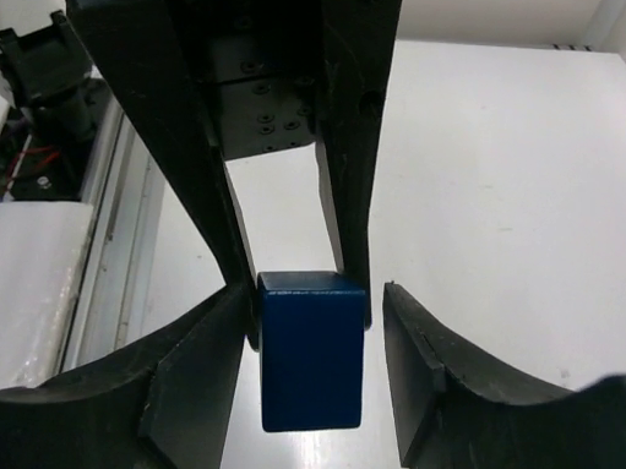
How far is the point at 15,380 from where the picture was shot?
1.299 feet

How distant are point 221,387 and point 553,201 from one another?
0.551m

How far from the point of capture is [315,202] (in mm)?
535

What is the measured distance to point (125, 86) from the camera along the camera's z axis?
0.121 m

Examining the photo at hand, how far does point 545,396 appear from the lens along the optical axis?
63mm

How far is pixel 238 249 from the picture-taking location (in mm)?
151

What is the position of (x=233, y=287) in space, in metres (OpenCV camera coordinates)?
(-0.023, 0.015, 0.138)

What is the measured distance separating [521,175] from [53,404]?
0.615 m

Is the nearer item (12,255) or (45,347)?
(45,347)

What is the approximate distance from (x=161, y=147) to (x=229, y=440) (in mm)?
315

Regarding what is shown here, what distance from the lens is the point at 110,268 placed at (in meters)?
0.472

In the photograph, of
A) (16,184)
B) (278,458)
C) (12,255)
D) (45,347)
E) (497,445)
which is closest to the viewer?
(497,445)

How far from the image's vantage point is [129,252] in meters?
0.484

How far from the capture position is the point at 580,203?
566mm

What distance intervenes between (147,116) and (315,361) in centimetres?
8.2

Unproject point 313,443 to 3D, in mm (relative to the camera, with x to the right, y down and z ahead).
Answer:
(0, 169, 387)

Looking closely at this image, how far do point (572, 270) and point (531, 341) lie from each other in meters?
0.110

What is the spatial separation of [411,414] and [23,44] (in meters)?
0.485

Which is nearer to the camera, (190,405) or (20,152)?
(190,405)

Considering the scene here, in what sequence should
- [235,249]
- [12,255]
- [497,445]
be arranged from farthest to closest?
[12,255] → [235,249] → [497,445]

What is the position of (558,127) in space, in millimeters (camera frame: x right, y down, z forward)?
(338, -147, 646)

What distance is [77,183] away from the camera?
0.523 metres
